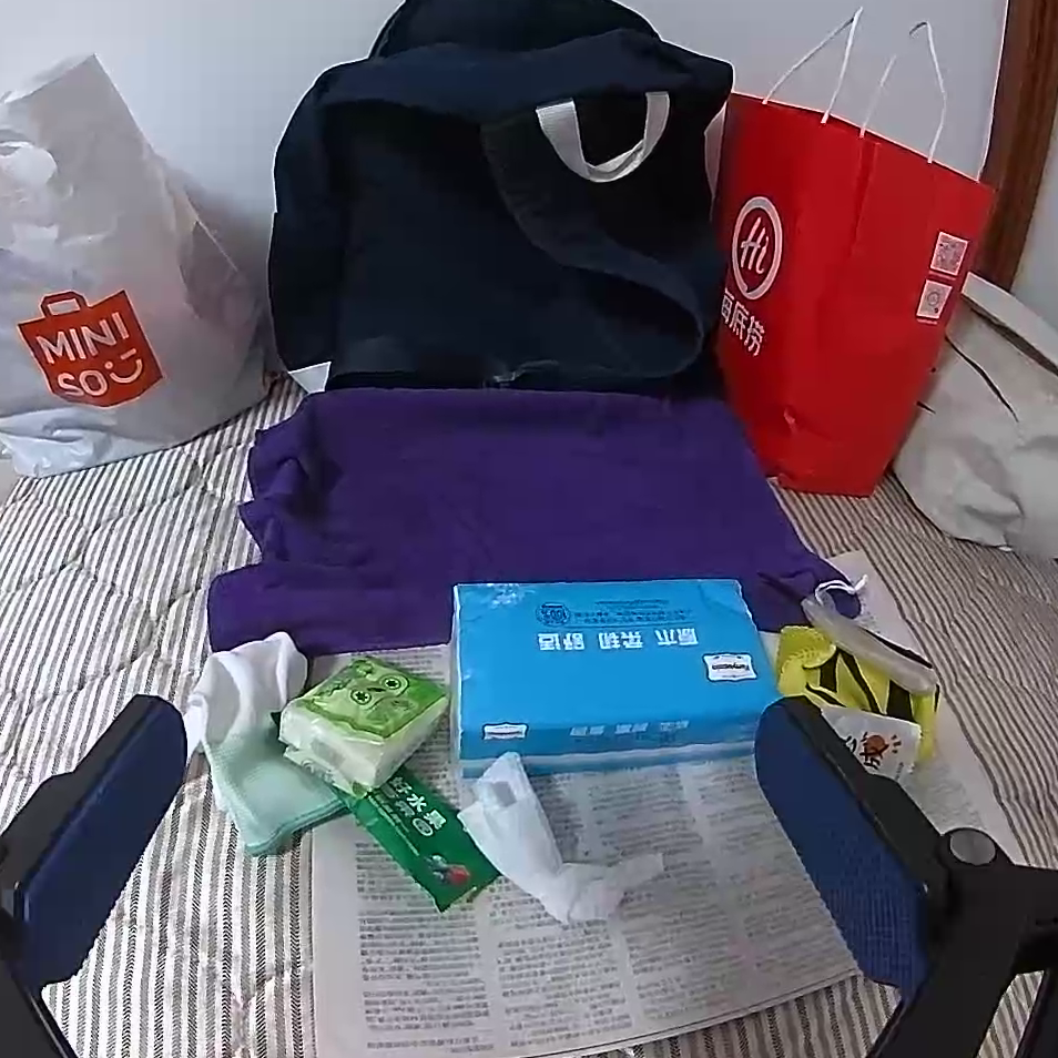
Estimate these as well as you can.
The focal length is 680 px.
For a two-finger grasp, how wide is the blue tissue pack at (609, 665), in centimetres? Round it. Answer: 9 cm
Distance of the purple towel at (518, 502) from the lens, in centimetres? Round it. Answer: 47 cm
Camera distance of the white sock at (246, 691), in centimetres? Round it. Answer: 31 cm
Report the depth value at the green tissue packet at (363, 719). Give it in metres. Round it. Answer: 0.29 m
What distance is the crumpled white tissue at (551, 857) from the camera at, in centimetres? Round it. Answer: 27 cm
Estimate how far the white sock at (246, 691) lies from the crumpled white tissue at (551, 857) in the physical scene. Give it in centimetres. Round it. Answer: 16 cm
